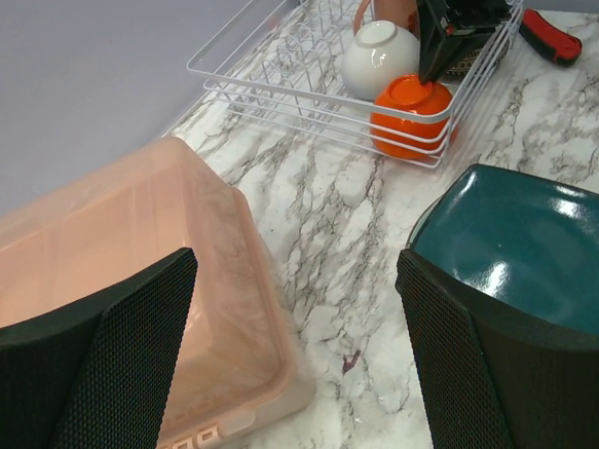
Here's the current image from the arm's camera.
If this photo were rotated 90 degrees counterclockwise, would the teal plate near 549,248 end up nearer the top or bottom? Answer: top
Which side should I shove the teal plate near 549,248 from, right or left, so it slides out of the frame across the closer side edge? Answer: left
